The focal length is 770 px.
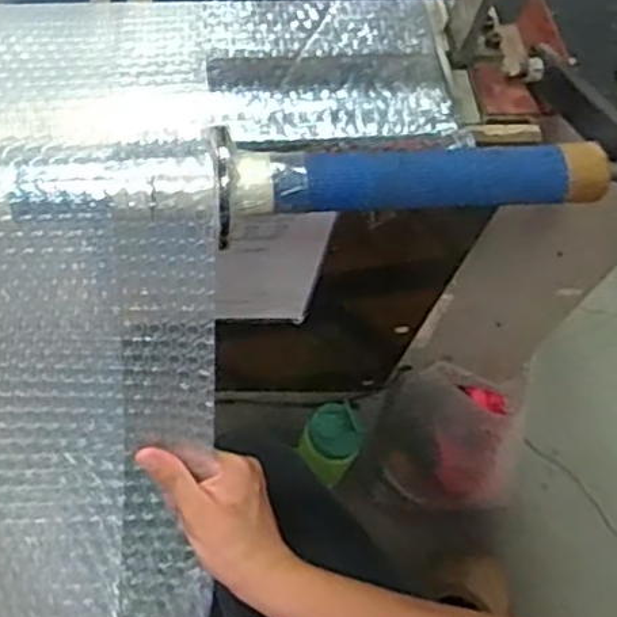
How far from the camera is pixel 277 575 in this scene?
52.3 cm

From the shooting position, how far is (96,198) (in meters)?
0.449

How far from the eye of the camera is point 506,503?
1210mm

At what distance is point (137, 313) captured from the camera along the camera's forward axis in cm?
48.4

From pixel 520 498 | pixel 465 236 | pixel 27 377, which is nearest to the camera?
pixel 27 377

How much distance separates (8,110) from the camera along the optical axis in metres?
0.465

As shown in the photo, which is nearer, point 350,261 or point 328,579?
point 328,579

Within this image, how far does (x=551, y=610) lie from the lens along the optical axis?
1195 millimetres

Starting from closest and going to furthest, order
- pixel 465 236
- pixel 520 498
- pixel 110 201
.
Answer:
pixel 110 201 < pixel 465 236 < pixel 520 498

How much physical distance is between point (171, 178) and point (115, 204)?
37 mm

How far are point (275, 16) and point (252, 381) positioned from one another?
2.051ft

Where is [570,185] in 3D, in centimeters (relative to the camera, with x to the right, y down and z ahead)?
(15.1, -7.7, 49.2)

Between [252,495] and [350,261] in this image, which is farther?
[350,261]

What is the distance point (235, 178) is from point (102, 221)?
0.085m

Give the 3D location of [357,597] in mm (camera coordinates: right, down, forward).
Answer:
(22, 162, 508)

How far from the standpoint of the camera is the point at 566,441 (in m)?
1.351

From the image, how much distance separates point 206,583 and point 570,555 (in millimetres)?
838

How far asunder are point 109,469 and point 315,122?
299 millimetres

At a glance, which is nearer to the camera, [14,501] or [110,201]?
[110,201]

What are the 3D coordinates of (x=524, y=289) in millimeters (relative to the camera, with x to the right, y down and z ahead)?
(234, -30, 950)

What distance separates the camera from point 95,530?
1.677 feet

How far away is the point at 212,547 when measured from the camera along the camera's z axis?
52.7 cm

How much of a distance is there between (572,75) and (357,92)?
154 millimetres
